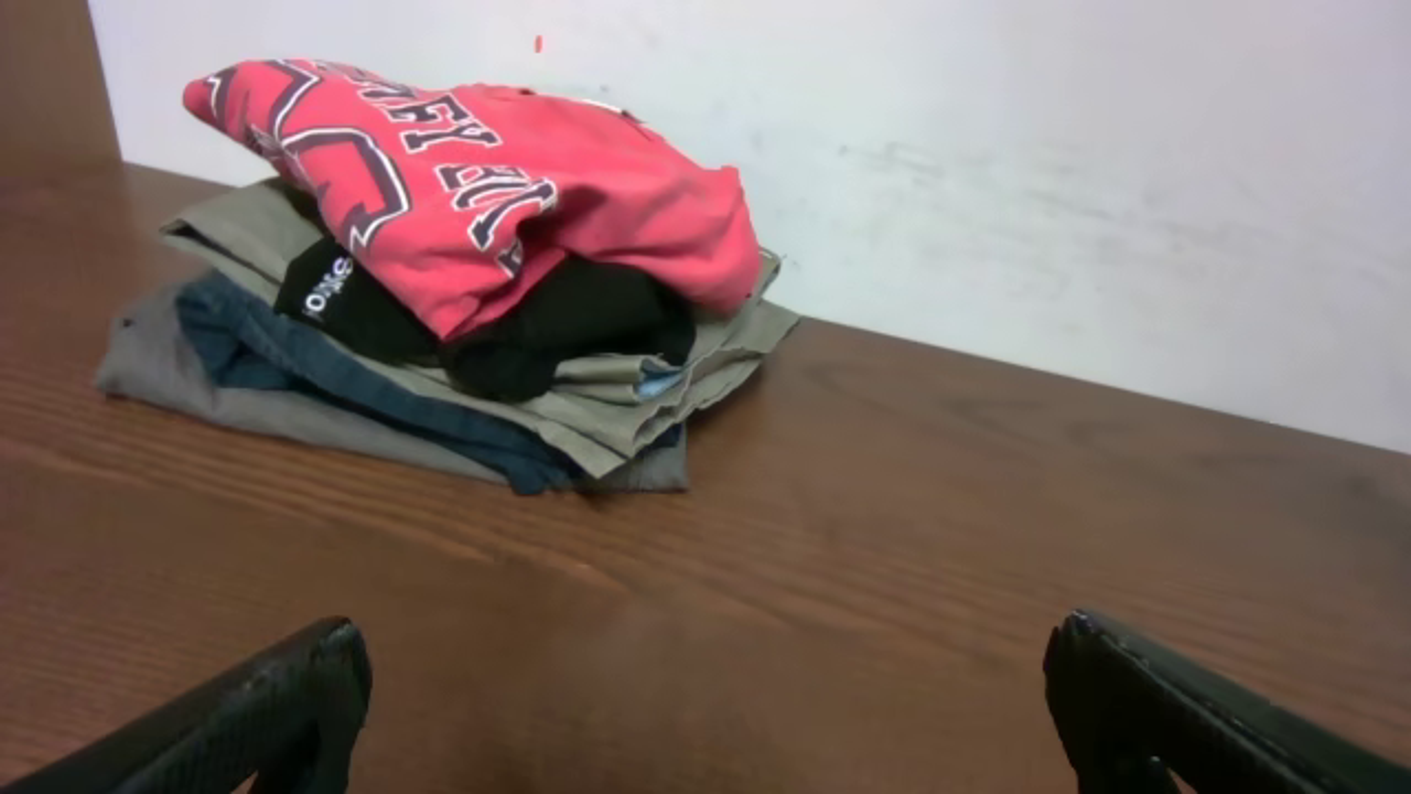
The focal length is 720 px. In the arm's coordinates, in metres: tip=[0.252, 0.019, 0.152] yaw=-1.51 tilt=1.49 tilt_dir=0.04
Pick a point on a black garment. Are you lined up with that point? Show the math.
Black garment: pixel (552, 331)
Where the gripper would land, going straight down: below the image
Offset right in the image ≈ -0.058 m
Offset up in the image ≈ 0.247 m
Image right, in the arm's axes = (cos(yaw), sin(yaw)) = (cos(-1.51), sin(-1.51)) = (0.061, -0.998)
Image up, in the arm's axes = (-sin(yaw), cos(yaw)) = (0.998, 0.061)
Move = offset right × image right + offset up × image up = -0.058 × (0.061, -0.998) + 0.247 × (0.998, 0.061) = (0.243, 0.073) m
New position = tip + move = (0.252, 0.019) + (0.243, 0.073) = (0.495, 0.092) m
Distance to move = √(0.243² + 0.073²) = 0.254 m
Lined up (within 0.02 m)? 0.254 ≥ 0.02, so no
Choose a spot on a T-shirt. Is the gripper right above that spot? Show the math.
T-shirt: pixel (497, 188)
Where the gripper would land, going straight down: below the image
Offset right in the image ≈ -0.091 m
Offset up in the image ≈ 0.253 m
Image right, in the arm's axes = (cos(yaw), sin(yaw)) = (cos(-1.51), sin(-1.51)) = (0.061, -0.998)
Image up, in the arm's axes = (-sin(yaw), cos(yaw)) = (0.998, 0.061)
Move = offset right × image right + offset up × image up = -0.091 × (0.061, -0.998) + 0.253 × (0.998, 0.061) = (0.247, 0.106) m
New position = tip + move = (0.252, 0.019) + (0.247, 0.106) = (0.499, 0.125) m
Distance to move = √(0.247² + 0.106²) = 0.269 m
Lined up (within 0.02 m)? 0.269 ≥ 0.02, so no
